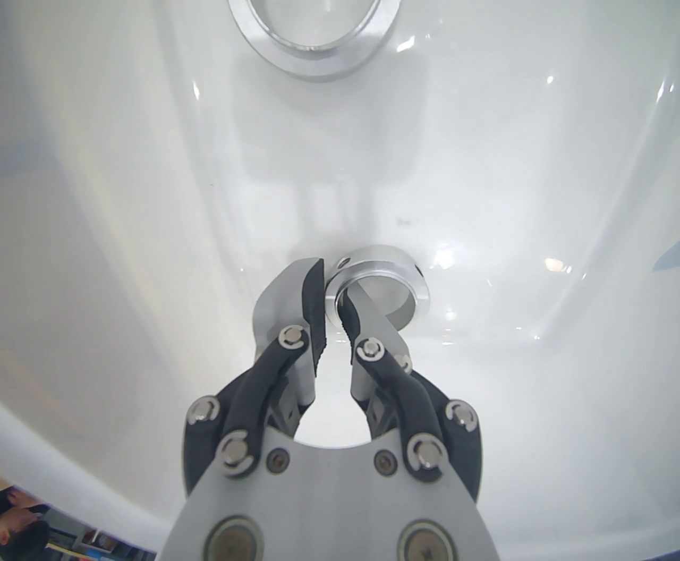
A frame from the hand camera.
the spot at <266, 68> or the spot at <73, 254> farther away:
the spot at <73, 254>
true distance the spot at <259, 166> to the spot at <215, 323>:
4 inches
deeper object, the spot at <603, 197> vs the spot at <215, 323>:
the spot at <215, 323>
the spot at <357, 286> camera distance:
5 inches
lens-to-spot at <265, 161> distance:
4 inches
